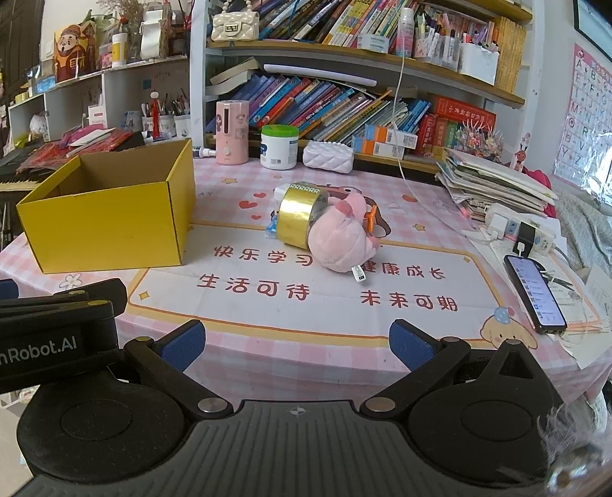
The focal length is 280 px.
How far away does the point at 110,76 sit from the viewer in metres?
0.732

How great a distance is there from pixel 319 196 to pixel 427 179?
0.538m

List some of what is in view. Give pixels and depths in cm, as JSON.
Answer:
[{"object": "pink plush", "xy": [339, 243], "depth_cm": 34.5}, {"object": "phone", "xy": [536, 293], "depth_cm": 33.5}, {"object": "power strip", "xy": [516, 226], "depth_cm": 48.4}, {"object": "white jar", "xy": [279, 147], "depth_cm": 66.3}, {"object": "pink canister", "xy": [231, 132], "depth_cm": 66.3}]

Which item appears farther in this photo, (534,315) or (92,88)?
(92,88)

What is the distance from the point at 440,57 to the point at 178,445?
84.8cm

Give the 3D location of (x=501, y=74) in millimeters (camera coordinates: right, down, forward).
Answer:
(606, -527, 547)

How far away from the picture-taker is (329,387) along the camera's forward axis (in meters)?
0.273

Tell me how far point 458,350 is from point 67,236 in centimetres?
42.7

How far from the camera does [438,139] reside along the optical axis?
79.8 centimetres

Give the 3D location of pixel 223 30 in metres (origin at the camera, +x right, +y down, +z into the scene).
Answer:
(-0.194, -0.606, 0.579)

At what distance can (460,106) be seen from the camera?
0.696 metres

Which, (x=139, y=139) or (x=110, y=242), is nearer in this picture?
(x=110, y=242)

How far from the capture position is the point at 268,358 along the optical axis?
0.272 metres

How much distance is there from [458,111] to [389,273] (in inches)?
26.72

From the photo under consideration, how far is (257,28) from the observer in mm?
598

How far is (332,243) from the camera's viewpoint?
0.346m

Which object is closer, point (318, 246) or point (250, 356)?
point (250, 356)

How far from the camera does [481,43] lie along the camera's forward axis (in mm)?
484
